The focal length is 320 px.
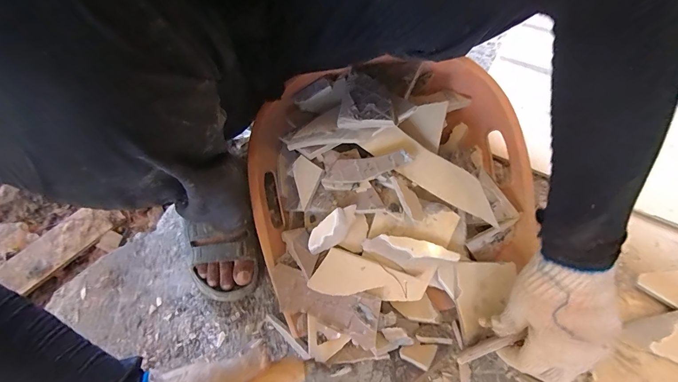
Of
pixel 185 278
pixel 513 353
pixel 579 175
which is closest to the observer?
pixel 579 175

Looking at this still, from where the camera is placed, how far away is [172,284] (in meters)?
0.52

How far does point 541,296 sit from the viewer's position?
1.080 feet

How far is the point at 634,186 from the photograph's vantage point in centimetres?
25.2

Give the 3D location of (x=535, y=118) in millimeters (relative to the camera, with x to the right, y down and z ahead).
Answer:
(411, -151, 681)

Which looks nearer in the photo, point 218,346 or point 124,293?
point 218,346

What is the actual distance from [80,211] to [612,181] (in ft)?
2.88

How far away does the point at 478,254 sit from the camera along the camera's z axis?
47.1cm

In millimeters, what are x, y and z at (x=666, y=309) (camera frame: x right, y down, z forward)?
(445, 161, 442)

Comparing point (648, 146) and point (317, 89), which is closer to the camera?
point (648, 146)

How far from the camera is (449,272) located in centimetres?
44.4

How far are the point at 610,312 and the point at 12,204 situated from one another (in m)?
1.09

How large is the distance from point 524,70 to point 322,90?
0.46m

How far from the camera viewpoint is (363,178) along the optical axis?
0.41 meters

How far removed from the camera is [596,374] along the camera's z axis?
422mm

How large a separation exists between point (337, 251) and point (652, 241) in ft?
1.57

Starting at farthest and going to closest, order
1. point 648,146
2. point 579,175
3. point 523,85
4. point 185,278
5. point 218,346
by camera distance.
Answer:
point 523,85 > point 185,278 > point 218,346 > point 579,175 > point 648,146

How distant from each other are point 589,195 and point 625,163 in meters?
0.04

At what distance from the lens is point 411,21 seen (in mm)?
327

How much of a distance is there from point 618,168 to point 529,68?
49.7 centimetres

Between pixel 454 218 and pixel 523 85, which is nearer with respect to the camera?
pixel 454 218

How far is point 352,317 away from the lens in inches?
16.82

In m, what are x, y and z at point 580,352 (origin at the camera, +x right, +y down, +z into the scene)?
(0.230, 0.153, 0.309)
